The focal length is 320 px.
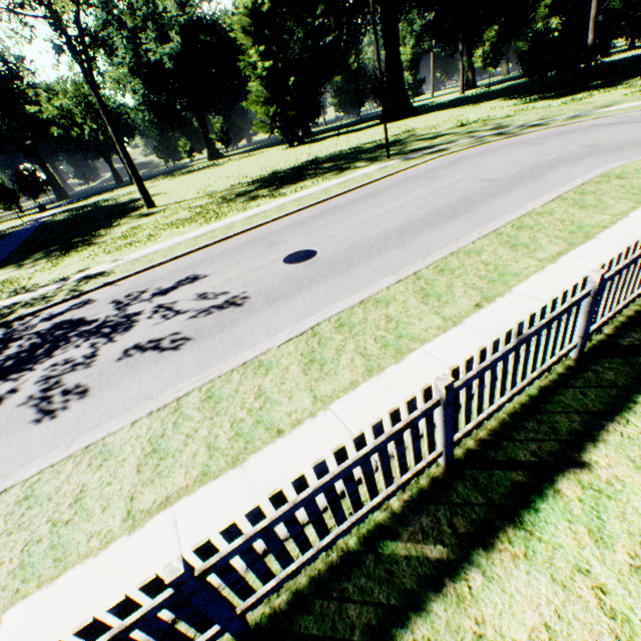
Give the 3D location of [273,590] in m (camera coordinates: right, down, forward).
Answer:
(-0.41, 2.37, 2.81)

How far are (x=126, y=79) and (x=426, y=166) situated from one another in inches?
2684

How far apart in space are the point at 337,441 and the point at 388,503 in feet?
3.06

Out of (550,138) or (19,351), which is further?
(550,138)

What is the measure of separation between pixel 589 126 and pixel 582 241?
546 inches

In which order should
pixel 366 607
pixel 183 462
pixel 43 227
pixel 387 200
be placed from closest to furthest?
pixel 366 607 < pixel 183 462 < pixel 387 200 < pixel 43 227

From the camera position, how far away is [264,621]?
111 inches

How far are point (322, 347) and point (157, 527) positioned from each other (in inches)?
133

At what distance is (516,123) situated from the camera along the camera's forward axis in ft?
66.3

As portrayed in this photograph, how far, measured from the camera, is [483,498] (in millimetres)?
3229

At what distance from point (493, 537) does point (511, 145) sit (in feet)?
60.7

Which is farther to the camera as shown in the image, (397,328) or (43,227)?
(43,227)

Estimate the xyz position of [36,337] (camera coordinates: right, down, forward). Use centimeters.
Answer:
(-840, 49, 948)

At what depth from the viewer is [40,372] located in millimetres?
7598

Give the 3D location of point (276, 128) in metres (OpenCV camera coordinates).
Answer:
(-6.70, -29.51, 49.31)

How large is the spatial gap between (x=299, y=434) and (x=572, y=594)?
2.93 meters

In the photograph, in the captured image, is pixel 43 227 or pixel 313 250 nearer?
pixel 313 250

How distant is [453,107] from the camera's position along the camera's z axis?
4166 cm

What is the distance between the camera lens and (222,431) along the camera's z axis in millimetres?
4621

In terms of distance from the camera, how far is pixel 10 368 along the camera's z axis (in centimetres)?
814

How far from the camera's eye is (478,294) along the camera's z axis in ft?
19.5

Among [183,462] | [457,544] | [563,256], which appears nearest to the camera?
[457,544]

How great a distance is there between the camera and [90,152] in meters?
73.4
